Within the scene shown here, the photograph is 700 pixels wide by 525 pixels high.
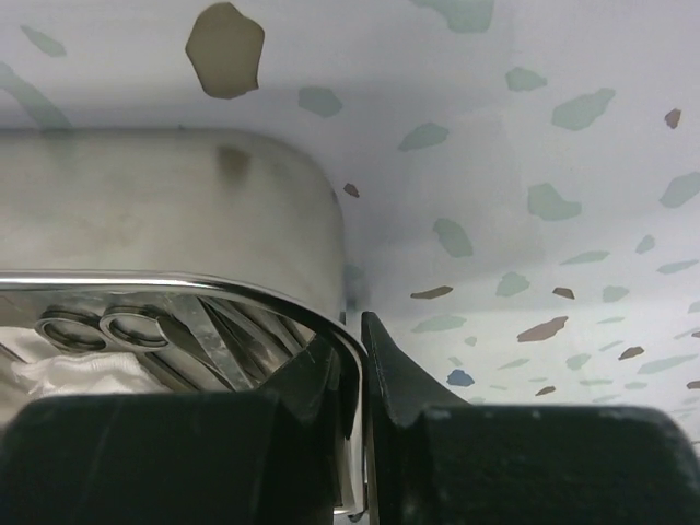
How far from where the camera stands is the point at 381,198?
0.113m

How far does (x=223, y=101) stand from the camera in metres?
0.093

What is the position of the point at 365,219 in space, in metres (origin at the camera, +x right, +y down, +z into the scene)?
(0.002, -0.014, 0.119)

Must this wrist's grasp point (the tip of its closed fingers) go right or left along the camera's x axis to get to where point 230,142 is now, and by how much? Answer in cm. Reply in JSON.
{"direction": "left", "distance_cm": 2.7}

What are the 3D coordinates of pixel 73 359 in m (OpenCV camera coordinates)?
(-0.115, 0.036, 0.172)

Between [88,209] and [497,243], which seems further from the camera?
[497,243]

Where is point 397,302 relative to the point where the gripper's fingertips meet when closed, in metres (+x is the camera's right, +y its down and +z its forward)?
(0.015, -0.006, 0.002)

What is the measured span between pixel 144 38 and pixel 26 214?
41mm

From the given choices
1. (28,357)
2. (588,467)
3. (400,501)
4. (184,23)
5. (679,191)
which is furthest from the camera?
(28,357)

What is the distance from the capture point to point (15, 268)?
7.5 cm

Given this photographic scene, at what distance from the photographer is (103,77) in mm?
88

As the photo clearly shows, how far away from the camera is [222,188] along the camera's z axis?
86 millimetres

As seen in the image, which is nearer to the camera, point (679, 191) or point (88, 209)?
point (88, 209)

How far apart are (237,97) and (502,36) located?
55 millimetres

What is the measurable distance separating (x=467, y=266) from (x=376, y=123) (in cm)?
5.8

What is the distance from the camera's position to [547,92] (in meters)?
0.092

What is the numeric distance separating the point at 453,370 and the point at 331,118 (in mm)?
138

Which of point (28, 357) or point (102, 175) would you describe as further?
point (28, 357)

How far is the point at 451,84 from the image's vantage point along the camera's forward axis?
0.296 feet

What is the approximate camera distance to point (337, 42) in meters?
0.083

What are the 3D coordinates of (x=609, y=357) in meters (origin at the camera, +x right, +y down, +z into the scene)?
(0.111, 0.039, 0.188)

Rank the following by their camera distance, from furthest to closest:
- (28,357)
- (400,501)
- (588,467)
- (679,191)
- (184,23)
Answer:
(28,357) → (679,191) → (184,23) → (400,501) → (588,467)

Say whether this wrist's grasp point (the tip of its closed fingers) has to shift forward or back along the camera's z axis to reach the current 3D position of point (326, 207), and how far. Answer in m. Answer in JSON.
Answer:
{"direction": "back", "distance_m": 0.043}

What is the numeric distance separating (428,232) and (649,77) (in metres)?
0.061

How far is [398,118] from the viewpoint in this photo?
3.79 inches

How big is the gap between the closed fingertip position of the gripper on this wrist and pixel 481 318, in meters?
0.049

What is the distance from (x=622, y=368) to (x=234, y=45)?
0.205 metres
